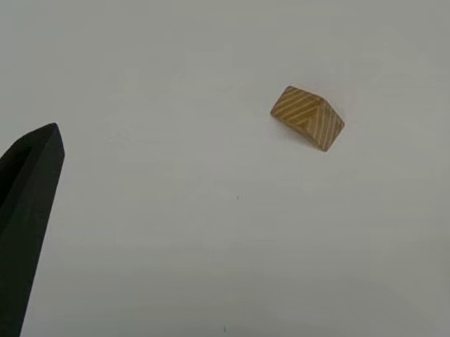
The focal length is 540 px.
The small striped light-wood wedge measures three centimetres across.
From one end to the other, the small striped light-wood wedge is roughly five centimetres.
The z-distance from the camera to the small striped light-wood wedge is thirty-six centimetres.
